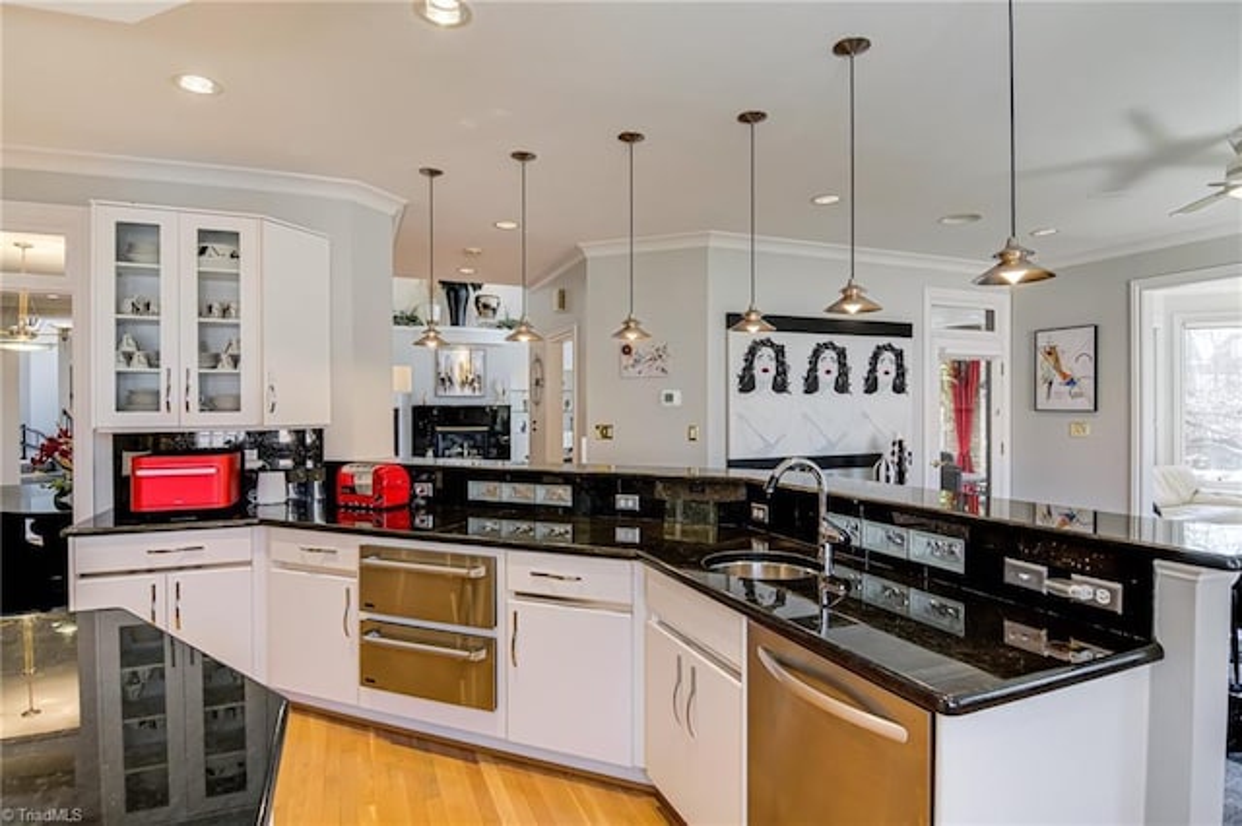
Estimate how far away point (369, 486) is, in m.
3.369
